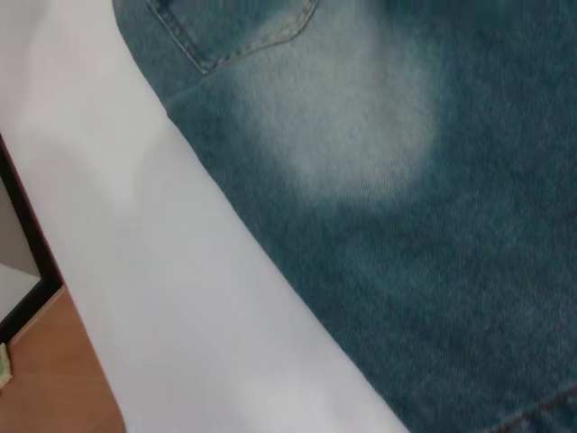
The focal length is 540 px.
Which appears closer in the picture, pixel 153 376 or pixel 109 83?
pixel 153 376

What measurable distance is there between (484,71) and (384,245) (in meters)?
0.09

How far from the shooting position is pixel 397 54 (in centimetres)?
25.9

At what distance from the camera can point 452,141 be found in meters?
0.23

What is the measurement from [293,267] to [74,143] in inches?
7.59

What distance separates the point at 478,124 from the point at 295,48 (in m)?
0.11

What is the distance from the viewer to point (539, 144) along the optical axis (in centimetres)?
21.2

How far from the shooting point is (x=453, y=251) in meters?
0.21

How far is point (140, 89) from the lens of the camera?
34.2cm

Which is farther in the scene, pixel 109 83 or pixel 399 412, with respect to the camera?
pixel 109 83

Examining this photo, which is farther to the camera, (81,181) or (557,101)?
(81,181)

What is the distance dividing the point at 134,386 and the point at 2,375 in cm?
121.9

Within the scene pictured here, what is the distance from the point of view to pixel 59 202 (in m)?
0.34

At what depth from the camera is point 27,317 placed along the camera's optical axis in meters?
1.32

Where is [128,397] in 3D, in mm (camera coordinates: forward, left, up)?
(256, 77, -84)

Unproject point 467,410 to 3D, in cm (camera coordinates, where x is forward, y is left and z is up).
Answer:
(18.7, -5.9, -6.6)

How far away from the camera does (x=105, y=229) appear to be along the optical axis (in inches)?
12.13
